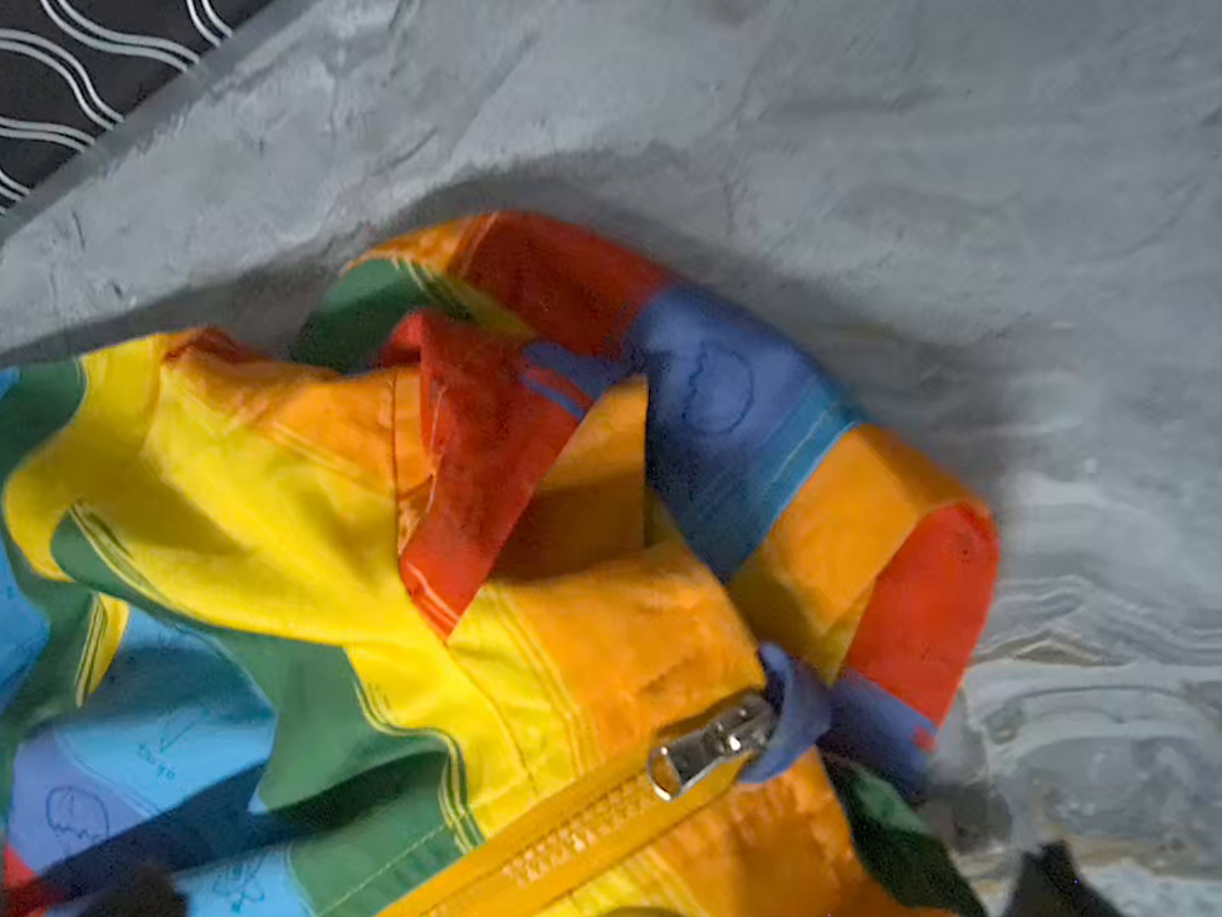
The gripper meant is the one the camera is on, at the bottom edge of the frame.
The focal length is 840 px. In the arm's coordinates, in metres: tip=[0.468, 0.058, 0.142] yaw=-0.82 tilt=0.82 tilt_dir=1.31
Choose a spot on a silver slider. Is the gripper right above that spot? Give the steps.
Silver slider: pixel (712, 740)
Going straight down, the gripper lands at: (811, 771)
Offset right in the image ≈ -0.016 m
Offset up in the image ≈ 0.006 m
Image right, in the arm's axes = (cos(yaw), sin(yaw)) = (cos(-0.82), sin(-0.82)) = (0.682, -0.731)
Image up, in the arm's axes = (-sin(yaw), cos(yaw)) = (0.731, 0.682)
Move = offset right × image right + offset up × image up = -0.016 × (0.682, -0.731) + 0.006 × (0.731, 0.682) = (-0.007, 0.016) m
New position = tip + move = (0.468, 0.058) + (-0.007, 0.016) = (0.461, 0.074) m
Distance to move = √((-0.007)² + 0.016²) = 0.017 m
Lined up (within 0.02 m)? 0.017 < 0.02, so yes
